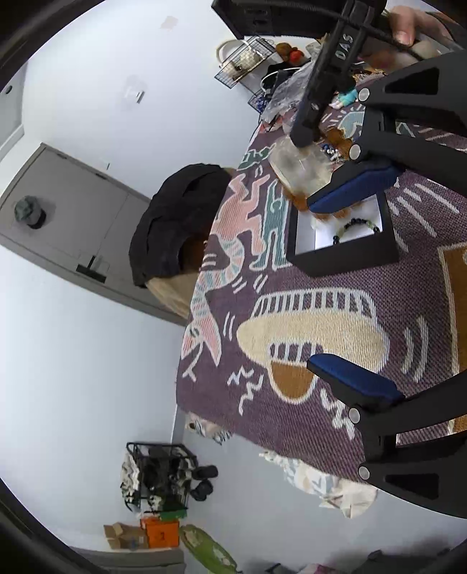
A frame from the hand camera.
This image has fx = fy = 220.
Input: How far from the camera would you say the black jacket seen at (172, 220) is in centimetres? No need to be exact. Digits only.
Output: 66
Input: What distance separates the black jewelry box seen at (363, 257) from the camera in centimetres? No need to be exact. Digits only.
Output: 21
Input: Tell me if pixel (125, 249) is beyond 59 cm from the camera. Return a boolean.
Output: True
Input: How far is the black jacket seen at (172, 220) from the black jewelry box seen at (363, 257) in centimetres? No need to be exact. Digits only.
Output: 61
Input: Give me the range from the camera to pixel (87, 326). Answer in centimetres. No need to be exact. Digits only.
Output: 119
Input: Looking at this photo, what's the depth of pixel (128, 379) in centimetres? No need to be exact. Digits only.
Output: 131
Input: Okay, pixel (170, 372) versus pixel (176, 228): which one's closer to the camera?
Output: pixel (176, 228)
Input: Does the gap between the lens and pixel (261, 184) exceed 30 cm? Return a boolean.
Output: True
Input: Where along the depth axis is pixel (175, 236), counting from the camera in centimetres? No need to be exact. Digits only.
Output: 61
